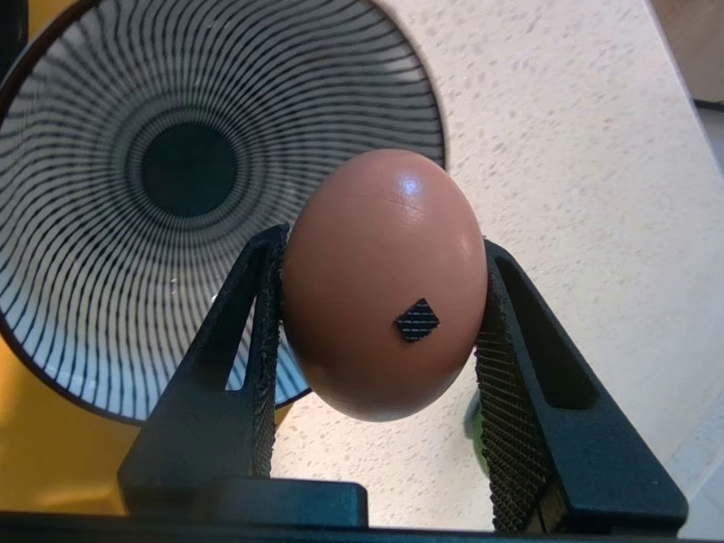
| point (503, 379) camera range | 0.092 m |
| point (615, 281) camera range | 0.378 m |
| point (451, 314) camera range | 0.096 m |
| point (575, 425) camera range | 0.076 m |
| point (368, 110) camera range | 0.137 m |
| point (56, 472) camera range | 0.180 m |
